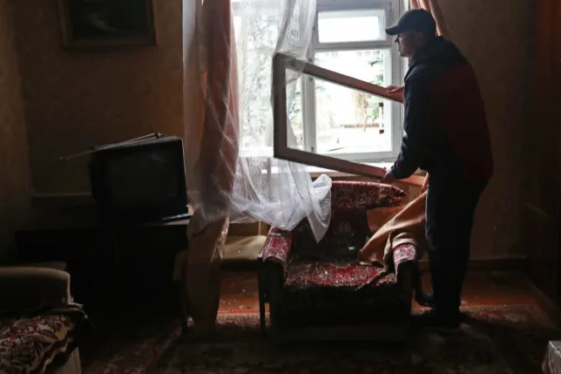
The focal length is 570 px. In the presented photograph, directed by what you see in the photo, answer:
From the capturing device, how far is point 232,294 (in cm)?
343

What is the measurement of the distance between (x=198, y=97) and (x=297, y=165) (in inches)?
24.6

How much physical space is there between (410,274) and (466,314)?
0.66 metres

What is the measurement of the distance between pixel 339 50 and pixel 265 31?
0.88 m

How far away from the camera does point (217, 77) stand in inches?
114

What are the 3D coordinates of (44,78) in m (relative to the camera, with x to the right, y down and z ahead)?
(-1.45, -0.67, 3.59)

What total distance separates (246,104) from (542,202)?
171 centimetres

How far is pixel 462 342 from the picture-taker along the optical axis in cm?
272

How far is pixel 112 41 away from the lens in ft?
11.4

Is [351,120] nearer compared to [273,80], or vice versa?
[273,80]

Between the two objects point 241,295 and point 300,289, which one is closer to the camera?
point 300,289

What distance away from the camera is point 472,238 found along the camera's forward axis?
356 centimetres

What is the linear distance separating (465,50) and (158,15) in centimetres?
186

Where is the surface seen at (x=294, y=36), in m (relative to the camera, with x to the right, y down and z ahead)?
(0.07, -0.74, 2.80)

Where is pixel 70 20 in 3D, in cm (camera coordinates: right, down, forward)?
(-126, -100, 349)

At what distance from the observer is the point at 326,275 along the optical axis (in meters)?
2.73

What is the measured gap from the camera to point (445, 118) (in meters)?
2.60

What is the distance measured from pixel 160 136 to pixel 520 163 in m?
2.18

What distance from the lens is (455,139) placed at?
8.55 feet

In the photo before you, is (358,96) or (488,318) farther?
(358,96)

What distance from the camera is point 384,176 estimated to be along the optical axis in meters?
2.93
